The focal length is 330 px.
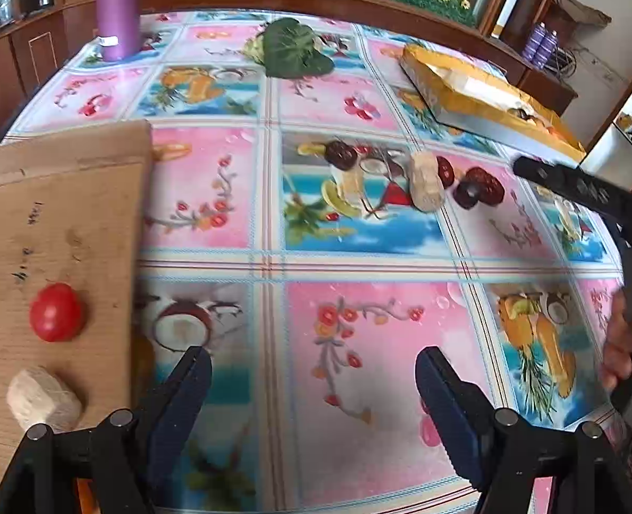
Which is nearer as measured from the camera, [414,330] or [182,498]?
[182,498]

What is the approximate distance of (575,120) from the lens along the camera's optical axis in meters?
1.19

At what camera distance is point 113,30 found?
0.960 feet

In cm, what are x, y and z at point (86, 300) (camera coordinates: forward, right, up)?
(15.4, -13.4, -2.5)

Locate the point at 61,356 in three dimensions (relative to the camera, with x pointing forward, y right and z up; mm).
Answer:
(132, -140, -54)

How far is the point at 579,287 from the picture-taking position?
25.1cm

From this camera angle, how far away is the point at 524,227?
0.28 metres

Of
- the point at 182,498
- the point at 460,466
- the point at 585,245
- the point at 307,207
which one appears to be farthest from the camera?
the point at 585,245

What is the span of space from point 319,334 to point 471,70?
1.721 feet

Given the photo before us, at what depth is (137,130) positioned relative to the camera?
19.9 cm

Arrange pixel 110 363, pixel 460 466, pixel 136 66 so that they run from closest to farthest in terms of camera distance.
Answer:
pixel 460 466
pixel 110 363
pixel 136 66

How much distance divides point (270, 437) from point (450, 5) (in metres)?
1.58

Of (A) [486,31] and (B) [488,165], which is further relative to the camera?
(A) [486,31]

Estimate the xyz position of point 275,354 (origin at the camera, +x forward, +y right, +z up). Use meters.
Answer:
(0.167, -0.021, -0.052)

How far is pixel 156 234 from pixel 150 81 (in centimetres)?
23.2

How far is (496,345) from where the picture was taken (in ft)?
0.64

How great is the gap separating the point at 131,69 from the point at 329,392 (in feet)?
1.39

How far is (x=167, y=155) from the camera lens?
0.772 ft

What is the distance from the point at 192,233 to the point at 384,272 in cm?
12.9

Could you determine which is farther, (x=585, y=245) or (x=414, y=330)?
(x=585, y=245)

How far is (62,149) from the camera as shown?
188 mm

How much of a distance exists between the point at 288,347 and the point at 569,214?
38.7 centimetres

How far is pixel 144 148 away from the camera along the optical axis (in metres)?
0.21
